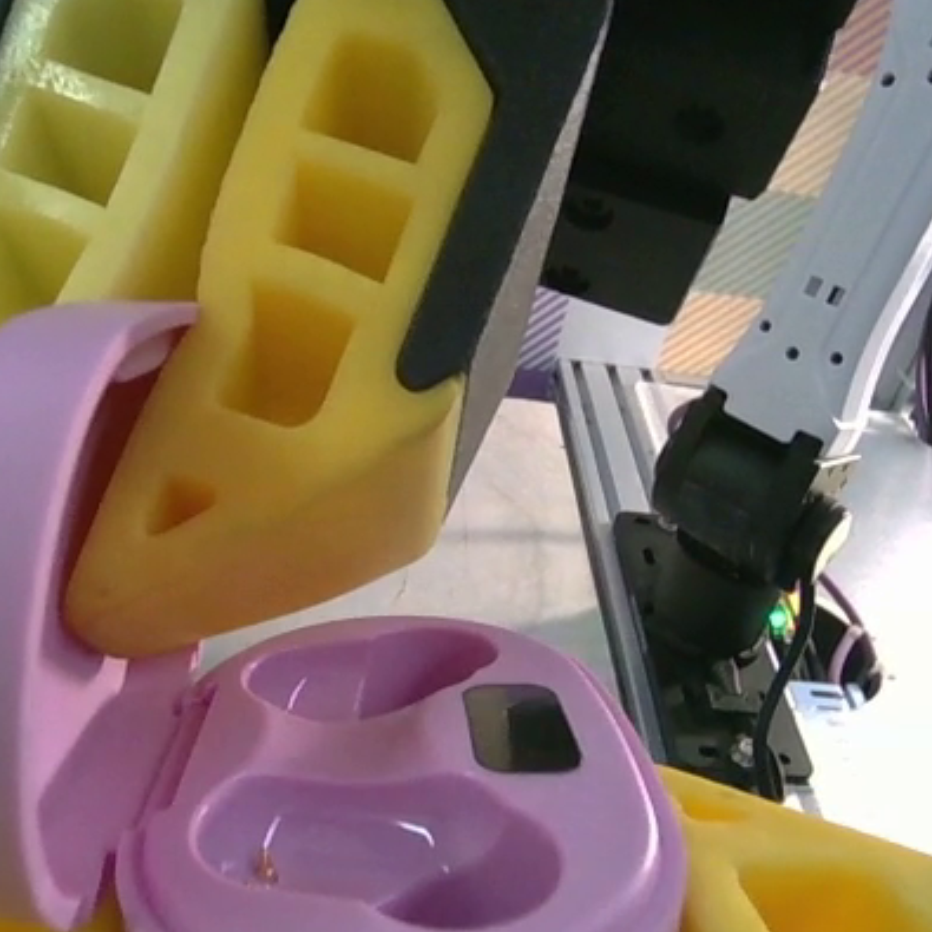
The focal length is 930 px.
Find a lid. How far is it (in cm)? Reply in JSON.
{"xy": [22, 742], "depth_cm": 5.0}
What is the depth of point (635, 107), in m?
0.114
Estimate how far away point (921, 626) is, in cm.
55.9
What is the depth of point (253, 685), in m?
0.086
